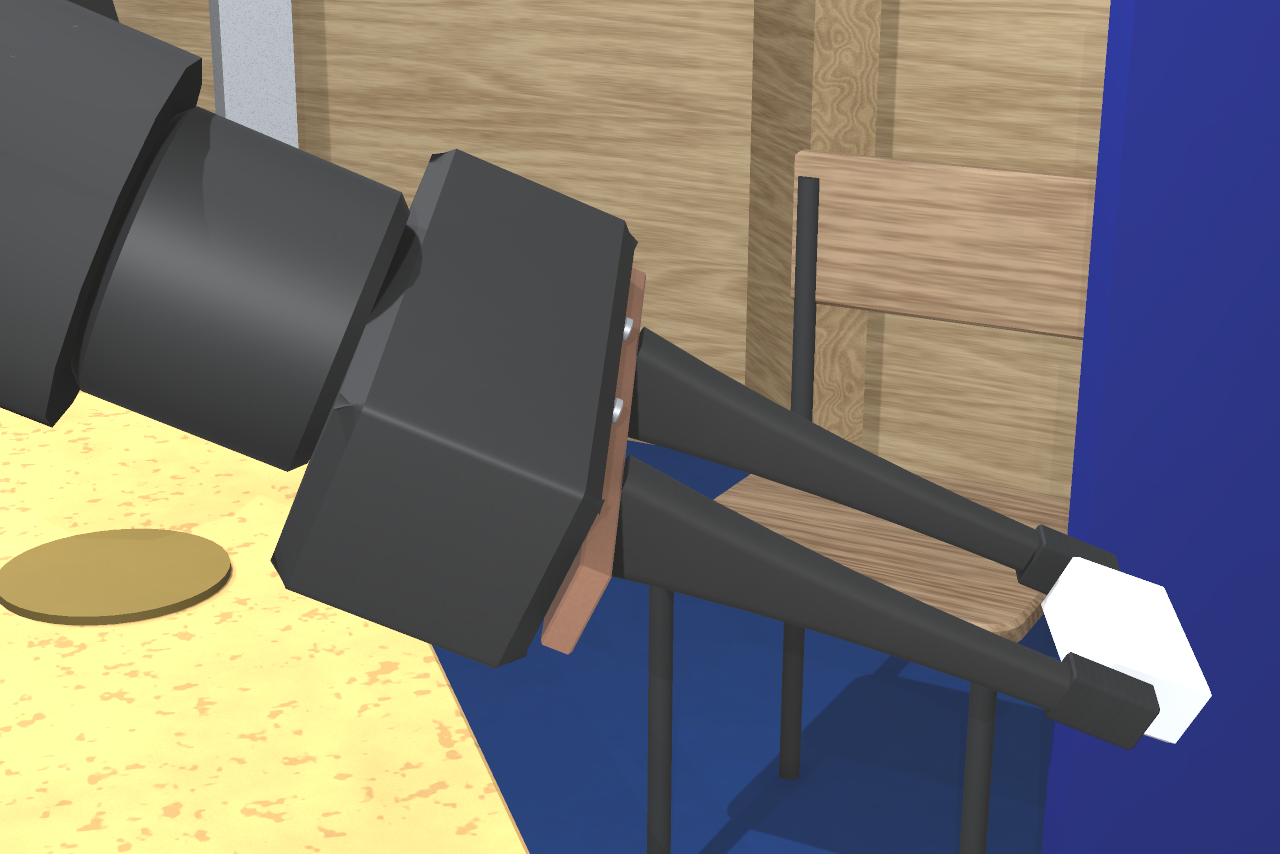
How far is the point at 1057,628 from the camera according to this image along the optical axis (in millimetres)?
415

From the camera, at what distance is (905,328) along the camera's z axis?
3595 mm

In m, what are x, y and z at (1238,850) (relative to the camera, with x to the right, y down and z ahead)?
(0.672, 0.475, 2.166)

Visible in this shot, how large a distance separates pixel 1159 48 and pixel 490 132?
7.355 feet

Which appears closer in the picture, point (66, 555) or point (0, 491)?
point (66, 555)

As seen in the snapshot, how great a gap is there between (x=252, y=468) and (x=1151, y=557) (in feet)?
4.15

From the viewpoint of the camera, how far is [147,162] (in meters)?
0.35

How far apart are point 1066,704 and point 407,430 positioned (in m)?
0.15

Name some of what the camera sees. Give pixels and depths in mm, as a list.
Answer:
- block [1128,638]: 397 mm

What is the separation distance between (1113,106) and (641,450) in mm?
2117

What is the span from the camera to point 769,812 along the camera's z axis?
252.4cm

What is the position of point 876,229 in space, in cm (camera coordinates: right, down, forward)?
(28.6, -23.9, 233.8)

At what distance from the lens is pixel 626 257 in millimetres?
418

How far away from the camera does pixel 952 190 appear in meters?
2.28

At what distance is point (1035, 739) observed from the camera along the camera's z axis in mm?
2722

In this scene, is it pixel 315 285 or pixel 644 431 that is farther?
pixel 644 431

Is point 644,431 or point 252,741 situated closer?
point 644,431

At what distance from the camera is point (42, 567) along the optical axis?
845 mm
